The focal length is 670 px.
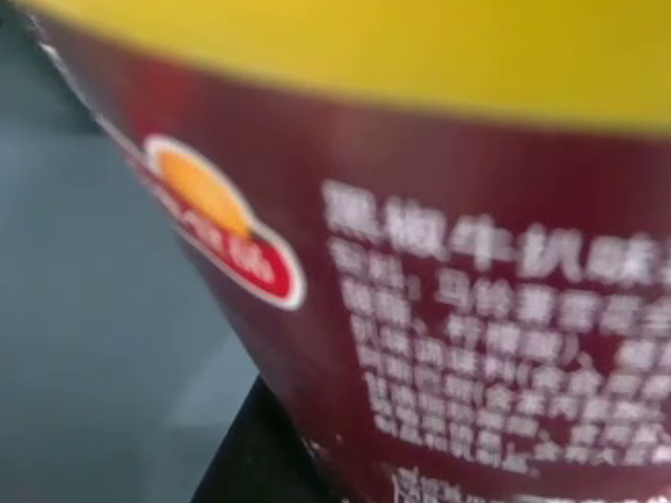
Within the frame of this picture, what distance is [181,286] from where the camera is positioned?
0.886ft

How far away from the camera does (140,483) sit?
0.234 meters

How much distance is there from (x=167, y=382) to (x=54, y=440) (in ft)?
0.131

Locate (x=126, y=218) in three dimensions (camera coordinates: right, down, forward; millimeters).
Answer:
(-82, -13, 285)

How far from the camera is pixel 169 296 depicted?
10.55 inches

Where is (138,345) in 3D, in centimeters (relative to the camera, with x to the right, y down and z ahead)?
(-7.1, 3.5, 25.8)

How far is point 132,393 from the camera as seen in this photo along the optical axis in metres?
0.249

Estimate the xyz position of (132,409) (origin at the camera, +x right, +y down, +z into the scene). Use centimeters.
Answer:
(-7.0, 5.5, 24.6)

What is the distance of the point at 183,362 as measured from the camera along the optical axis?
25.4 cm

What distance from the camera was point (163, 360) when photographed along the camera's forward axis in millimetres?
255

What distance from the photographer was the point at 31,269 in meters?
0.276

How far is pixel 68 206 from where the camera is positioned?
290 millimetres

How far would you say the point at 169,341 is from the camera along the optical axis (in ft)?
0.849
